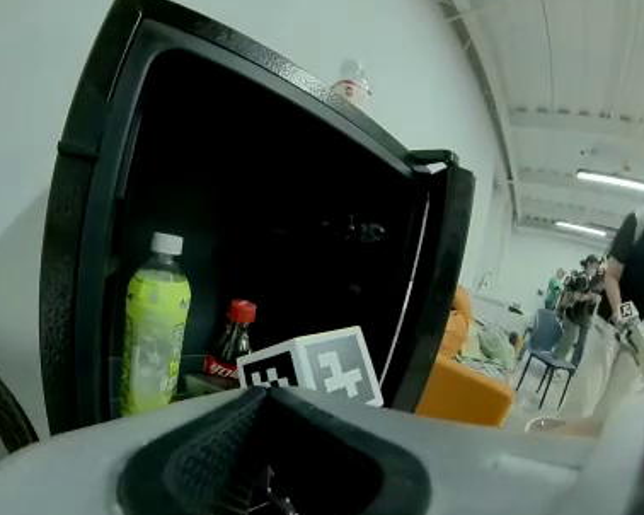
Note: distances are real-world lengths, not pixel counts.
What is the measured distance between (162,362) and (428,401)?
1.29 meters

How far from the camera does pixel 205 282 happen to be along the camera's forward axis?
0.48m

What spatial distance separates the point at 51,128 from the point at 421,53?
1.62m

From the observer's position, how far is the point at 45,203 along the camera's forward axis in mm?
294

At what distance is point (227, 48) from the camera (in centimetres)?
13.7

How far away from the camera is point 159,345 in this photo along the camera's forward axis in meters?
0.21

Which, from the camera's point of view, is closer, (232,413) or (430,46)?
(232,413)

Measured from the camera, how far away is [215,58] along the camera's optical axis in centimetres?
13.4

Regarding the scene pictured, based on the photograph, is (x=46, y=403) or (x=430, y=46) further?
(x=430, y=46)

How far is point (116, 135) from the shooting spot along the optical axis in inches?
4.11

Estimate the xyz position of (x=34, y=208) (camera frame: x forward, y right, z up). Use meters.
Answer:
(0.280, -0.498, 0.093)

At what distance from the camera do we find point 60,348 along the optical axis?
0.313 ft

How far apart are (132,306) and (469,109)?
2.58m

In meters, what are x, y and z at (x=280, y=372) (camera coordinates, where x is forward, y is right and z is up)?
(0.161, -0.026, -0.077)

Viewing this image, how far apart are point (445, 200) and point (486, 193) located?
314.1 centimetres

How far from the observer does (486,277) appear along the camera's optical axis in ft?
10.78

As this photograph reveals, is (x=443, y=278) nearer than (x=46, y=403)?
No

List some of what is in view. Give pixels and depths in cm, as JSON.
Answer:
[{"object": "open black fridge", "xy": [87, 174], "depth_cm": 9.7}]
